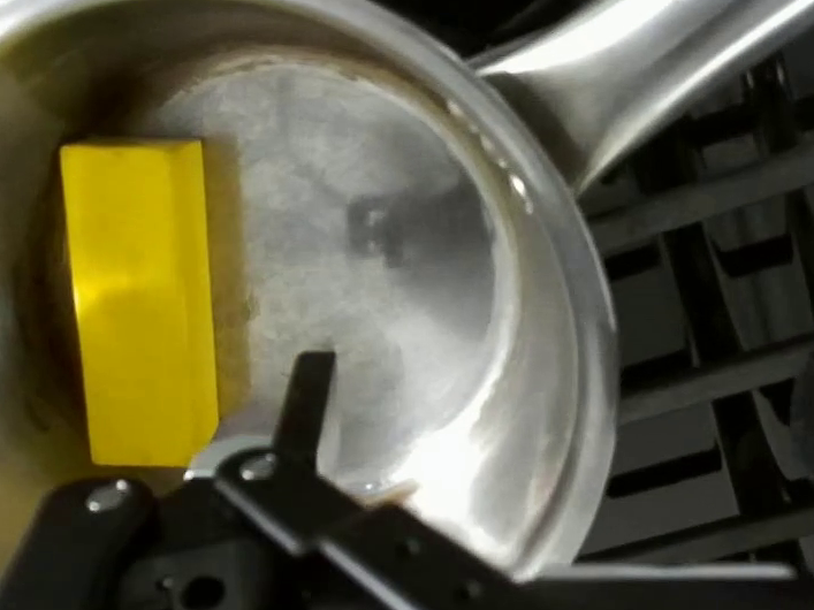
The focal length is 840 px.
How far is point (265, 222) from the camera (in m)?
0.230
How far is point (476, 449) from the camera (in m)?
0.222
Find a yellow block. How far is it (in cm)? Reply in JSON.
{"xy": [139, 302], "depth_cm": 20.7}
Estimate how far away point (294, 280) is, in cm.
23.4
